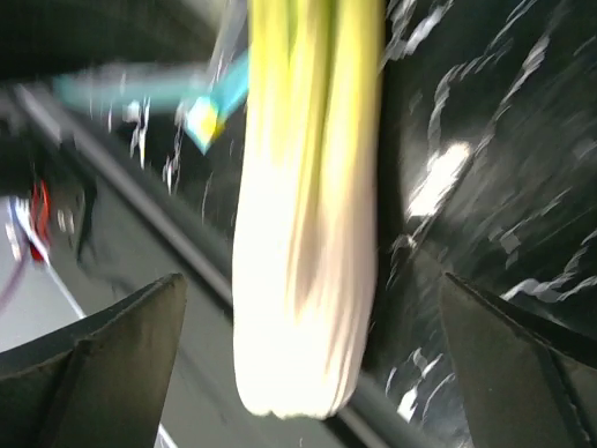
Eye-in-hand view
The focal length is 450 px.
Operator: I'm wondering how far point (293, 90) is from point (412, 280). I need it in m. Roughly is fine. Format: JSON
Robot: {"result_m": 0.09}
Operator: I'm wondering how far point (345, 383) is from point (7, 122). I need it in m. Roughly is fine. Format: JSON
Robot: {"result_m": 0.41}
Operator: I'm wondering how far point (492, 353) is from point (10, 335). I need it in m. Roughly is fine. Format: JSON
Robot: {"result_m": 0.57}
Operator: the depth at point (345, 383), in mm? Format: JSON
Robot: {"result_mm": 183}
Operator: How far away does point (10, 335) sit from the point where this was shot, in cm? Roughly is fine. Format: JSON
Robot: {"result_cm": 52}
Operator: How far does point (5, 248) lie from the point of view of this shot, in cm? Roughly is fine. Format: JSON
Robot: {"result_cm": 49}
